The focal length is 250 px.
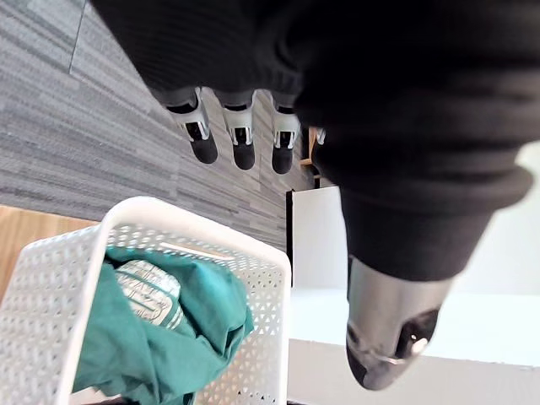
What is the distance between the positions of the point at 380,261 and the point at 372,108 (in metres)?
0.042

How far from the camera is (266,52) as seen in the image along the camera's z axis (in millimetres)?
60

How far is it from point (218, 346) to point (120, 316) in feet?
0.367

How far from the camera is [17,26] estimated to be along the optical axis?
22.05 inches

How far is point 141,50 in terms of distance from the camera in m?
0.069

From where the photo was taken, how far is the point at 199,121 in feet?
0.483

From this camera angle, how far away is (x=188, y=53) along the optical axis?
6.6 cm

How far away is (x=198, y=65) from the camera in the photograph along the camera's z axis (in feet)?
0.233

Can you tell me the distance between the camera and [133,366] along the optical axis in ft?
0.636

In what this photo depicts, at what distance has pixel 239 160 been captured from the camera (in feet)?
0.633

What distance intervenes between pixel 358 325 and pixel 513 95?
7.6 centimetres

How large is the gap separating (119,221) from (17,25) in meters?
0.749

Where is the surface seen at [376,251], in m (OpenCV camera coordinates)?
(0.027, 0.011, 0.070)

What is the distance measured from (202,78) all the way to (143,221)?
0.143 metres

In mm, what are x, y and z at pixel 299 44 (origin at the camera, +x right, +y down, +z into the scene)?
(4, -33, 50)

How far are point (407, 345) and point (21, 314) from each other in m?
0.229

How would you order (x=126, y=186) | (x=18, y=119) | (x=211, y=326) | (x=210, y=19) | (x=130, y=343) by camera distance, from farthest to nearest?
(x=126, y=186) > (x=18, y=119) > (x=211, y=326) > (x=130, y=343) > (x=210, y=19)

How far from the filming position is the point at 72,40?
0.668 m

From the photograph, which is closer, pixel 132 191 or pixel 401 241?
pixel 401 241

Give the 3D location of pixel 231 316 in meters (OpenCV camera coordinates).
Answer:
(-0.050, 0.116, 0.282)

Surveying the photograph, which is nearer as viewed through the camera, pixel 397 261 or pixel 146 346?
pixel 397 261

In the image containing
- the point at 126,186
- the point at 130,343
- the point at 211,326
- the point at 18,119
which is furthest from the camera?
the point at 126,186

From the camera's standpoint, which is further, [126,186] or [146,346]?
[126,186]
